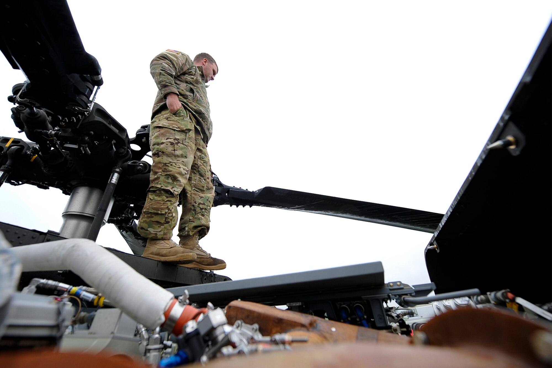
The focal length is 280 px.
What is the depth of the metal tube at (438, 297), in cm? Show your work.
Edge pixels: (397, 302), (480, 293)
Actual size ≈ 33.2 cm
Size in the image = √((480 - 397)² + (302 - 293)²) = 83 px
Depth = focal length × actual size / size in the image = 280 × 33.2 / 83 = 112.0 cm
